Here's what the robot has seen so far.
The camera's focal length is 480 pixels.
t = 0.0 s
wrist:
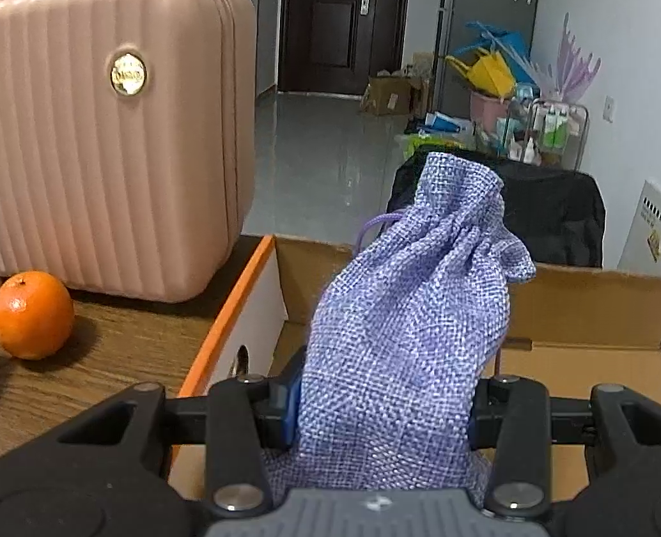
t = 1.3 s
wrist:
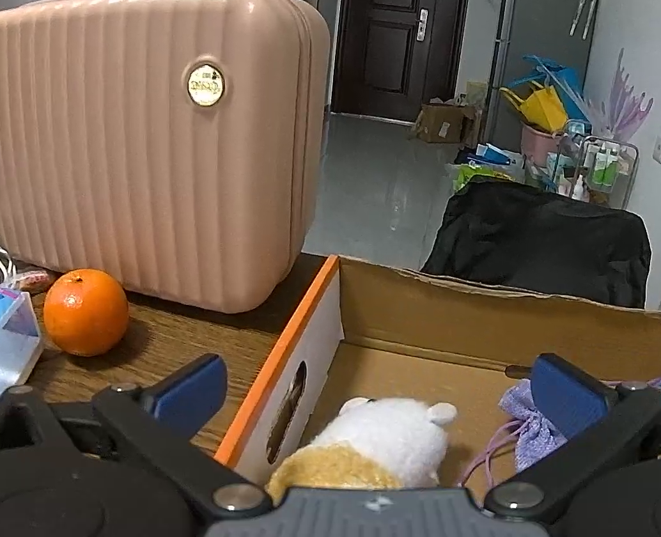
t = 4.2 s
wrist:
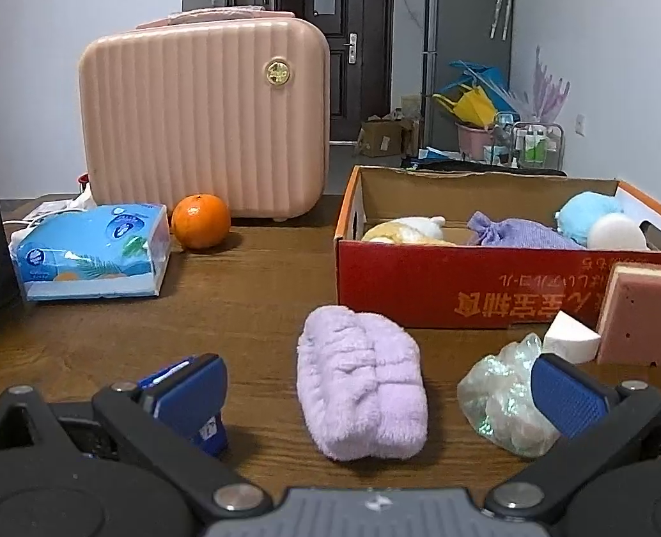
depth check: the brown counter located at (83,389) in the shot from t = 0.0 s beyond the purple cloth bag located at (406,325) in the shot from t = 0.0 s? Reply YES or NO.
YES

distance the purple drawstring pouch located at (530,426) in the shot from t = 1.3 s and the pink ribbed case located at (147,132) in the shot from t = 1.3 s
roughly 29.9 cm

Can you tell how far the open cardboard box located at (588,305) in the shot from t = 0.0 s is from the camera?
roughly 30.4 cm

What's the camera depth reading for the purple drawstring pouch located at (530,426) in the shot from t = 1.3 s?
roughly 24.8 cm

